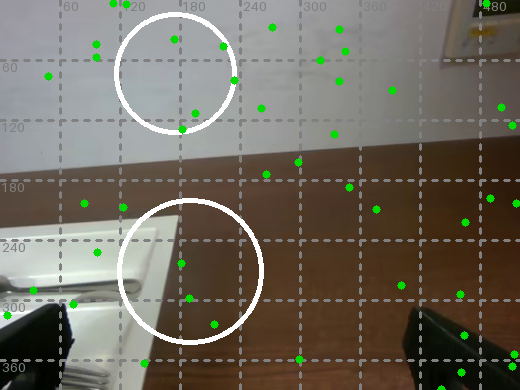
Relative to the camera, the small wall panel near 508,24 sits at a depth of 22 in.
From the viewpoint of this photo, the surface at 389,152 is 24 in away.
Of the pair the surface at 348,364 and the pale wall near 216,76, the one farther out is the pale wall near 216,76.
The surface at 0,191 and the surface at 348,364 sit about 23 in from each other.
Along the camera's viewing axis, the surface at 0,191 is 21 in out.
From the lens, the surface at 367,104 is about 24 in away.
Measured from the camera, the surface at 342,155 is 24 in away.
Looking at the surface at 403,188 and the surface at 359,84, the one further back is the surface at 359,84.
